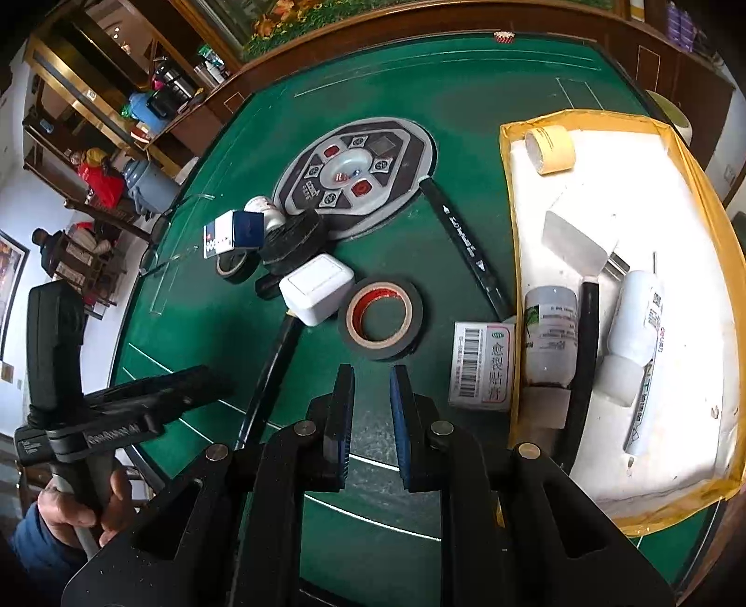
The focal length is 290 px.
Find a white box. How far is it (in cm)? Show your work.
Position in the image: (314, 289)
Edge pixels: (288, 309), (349, 268)
Apparent size = √((349 − 288)² + (309 − 268)²) = 73 px
True size ≈ 5.3 cm
Distance from the camera = focal length × true size / apparent size = 290 × 5.3 / 73 = 21.1 cm
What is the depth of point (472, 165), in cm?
23.2
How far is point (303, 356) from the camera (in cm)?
22.5
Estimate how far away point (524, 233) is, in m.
0.19
